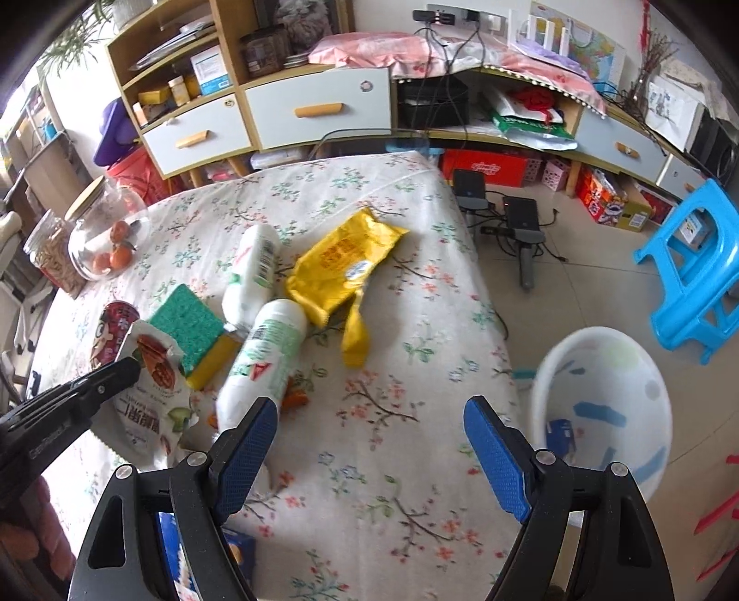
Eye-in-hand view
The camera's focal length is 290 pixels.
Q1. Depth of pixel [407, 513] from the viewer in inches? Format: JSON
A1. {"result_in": 6.0}

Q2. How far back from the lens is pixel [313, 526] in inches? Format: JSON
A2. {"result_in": 6.0}

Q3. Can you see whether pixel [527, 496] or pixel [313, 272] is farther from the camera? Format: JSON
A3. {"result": "pixel [313, 272]"}

